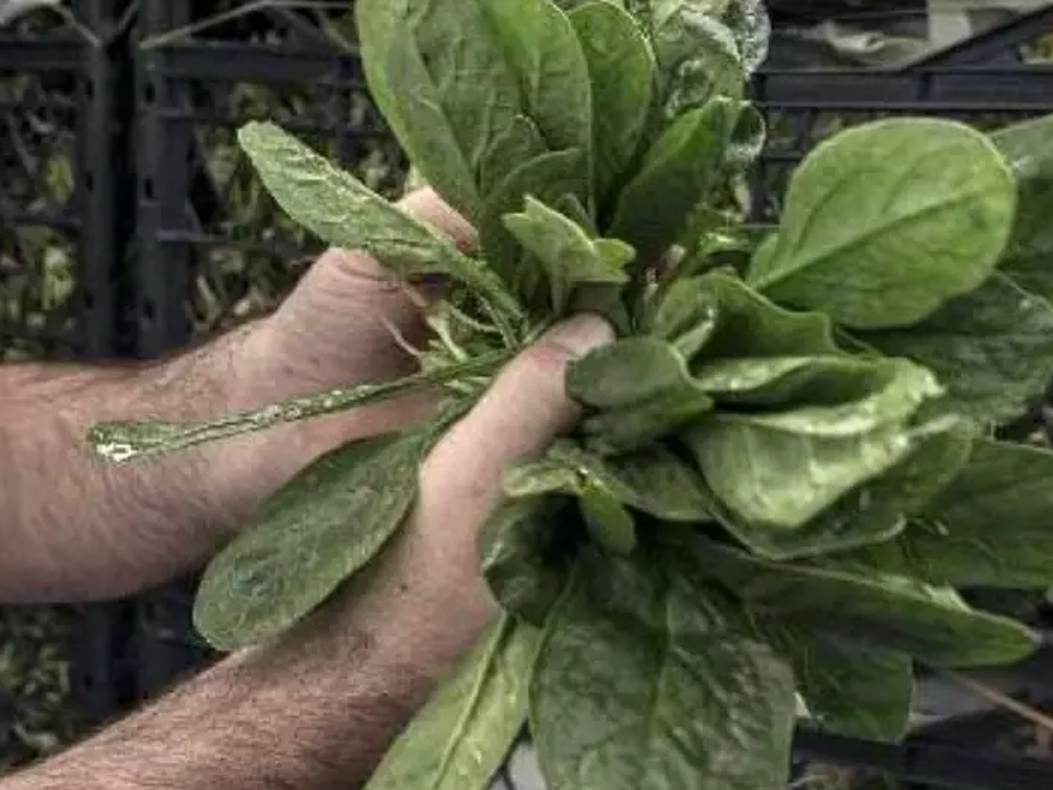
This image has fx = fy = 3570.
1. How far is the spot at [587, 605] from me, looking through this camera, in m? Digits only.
1.335
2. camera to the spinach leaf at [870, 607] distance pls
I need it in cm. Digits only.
131.2
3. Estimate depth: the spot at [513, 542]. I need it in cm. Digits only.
131.0
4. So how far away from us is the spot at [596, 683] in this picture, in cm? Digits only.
130.5
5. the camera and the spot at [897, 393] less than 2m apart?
Yes.
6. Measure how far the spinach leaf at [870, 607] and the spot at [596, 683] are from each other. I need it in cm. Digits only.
10.4
